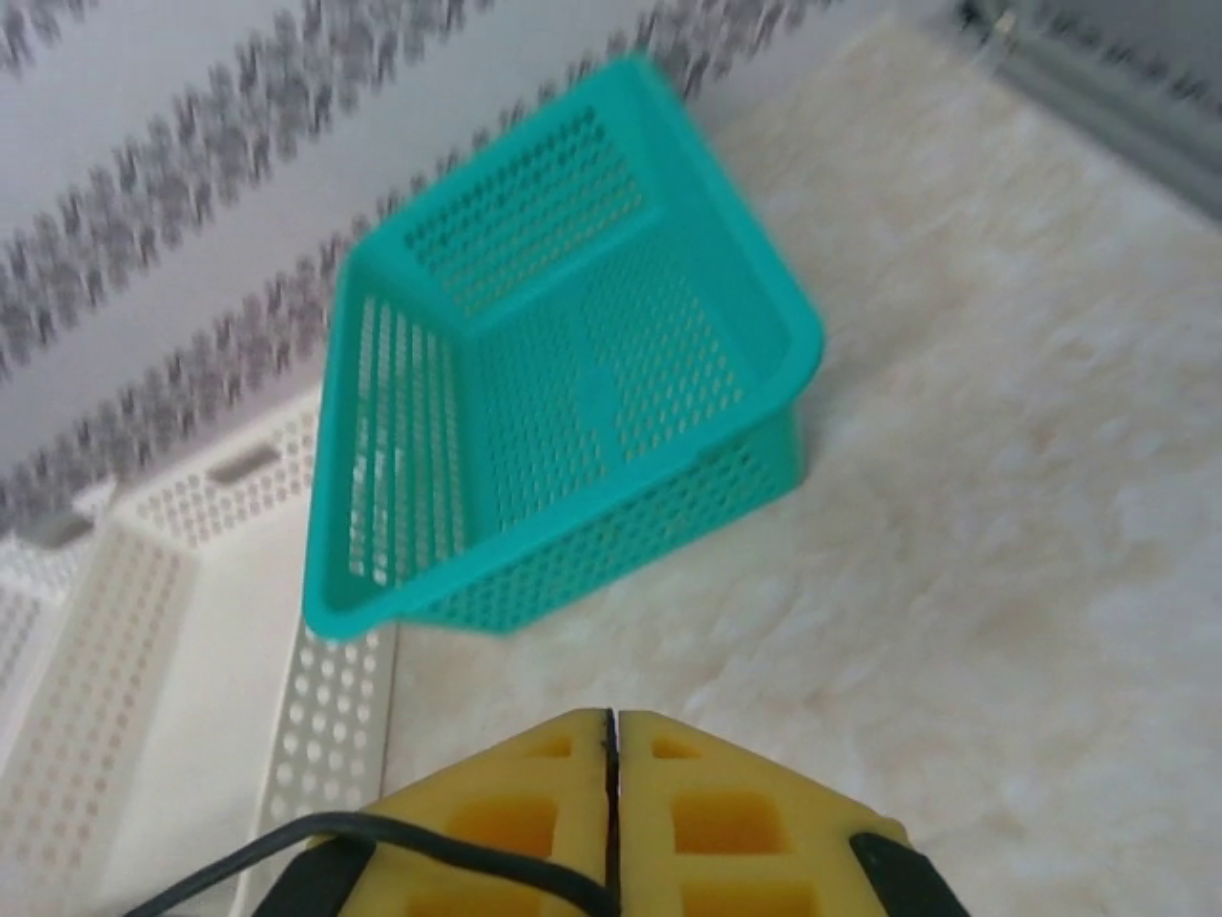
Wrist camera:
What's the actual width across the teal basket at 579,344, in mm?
260 millimeters
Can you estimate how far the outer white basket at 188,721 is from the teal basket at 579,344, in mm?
378 millimeters
